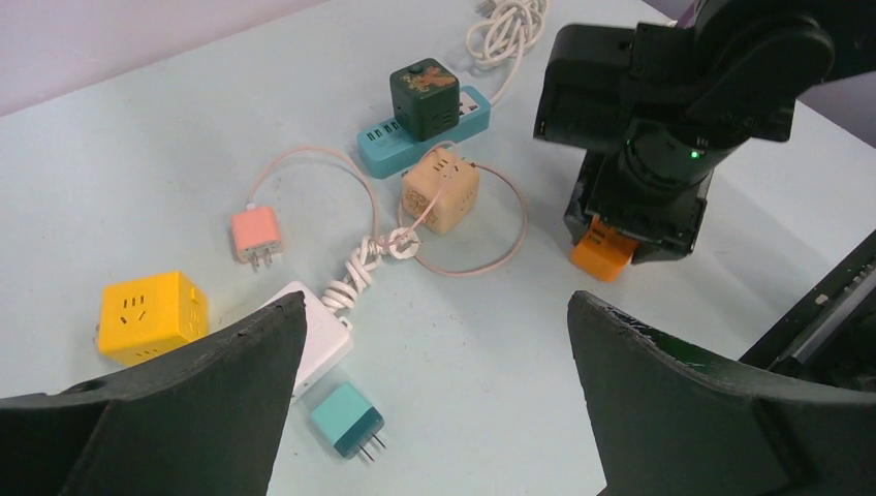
Input: To set a cup down as far from the yellow block @ (153,312) as possible, which side of the image should it go on, right or left?
Output: right
Input: To slide the yellow block @ (153,312) horizontally in the image until it touches the white power strip @ (330,341), which way does the yellow block @ (153,312) move, right or left?
Output: right
Input: Which of the beige cube @ (436,169) or the white power strip @ (330,341) would a wiper moving downward from the image's top border reach sooner?
Output: the beige cube
